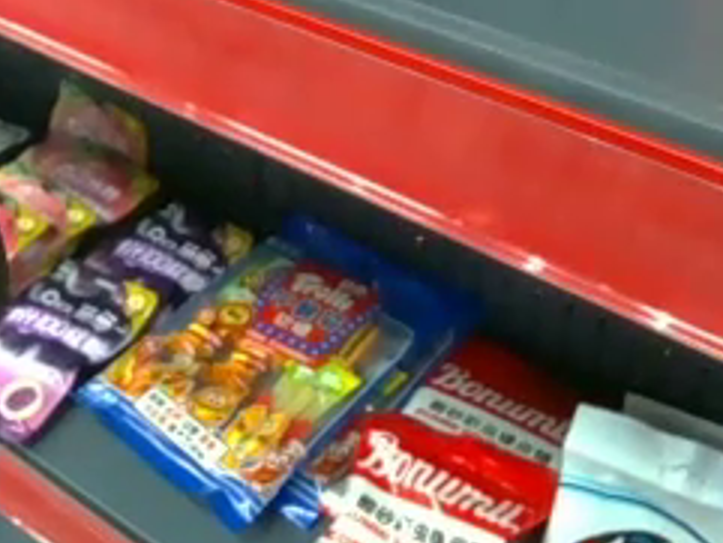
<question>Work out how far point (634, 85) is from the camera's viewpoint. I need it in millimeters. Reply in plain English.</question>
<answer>Point (634, 85) is at a depth of 237 mm.</answer>
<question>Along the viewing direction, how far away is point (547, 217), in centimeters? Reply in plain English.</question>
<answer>The camera is separated from point (547, 217) by 24.5 cm.</answer>
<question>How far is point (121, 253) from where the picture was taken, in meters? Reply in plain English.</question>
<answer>Point (121, 253) has a depth from the camera of 0.802 m.</answer>
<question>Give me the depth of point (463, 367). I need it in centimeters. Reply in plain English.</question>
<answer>From where the picture was taken, point (463, 367) is about 72.1 cm away.</answer>
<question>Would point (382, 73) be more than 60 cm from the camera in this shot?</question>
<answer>no</answer>
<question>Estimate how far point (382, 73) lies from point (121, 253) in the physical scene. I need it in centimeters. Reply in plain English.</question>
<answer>The direct distance between point (121, 253) and point (382, 73) works out to 58.0 cm.</answer>
